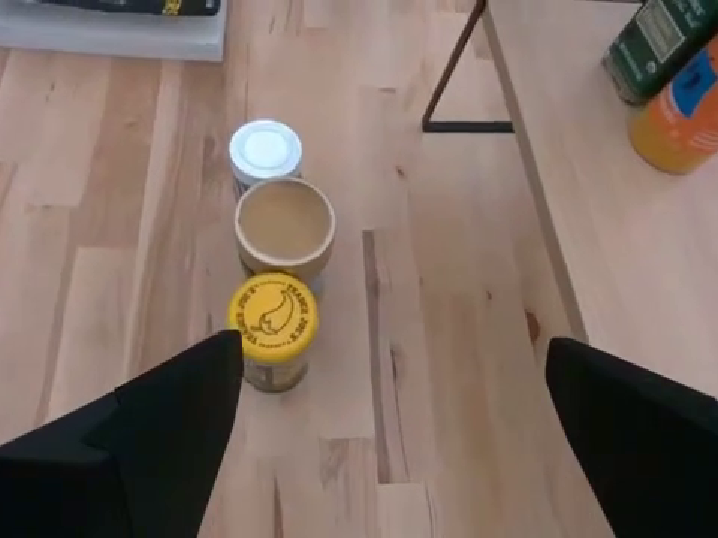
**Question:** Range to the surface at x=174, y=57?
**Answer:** 45.0 cm

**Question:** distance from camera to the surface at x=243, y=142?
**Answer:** 29.9 cm

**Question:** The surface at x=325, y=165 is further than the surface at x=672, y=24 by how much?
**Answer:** 16.8 cm

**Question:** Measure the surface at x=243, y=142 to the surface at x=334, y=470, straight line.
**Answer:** 22.6 cm

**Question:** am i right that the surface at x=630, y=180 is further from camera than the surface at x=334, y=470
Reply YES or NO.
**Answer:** NO

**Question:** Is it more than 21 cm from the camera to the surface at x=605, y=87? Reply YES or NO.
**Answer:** YES

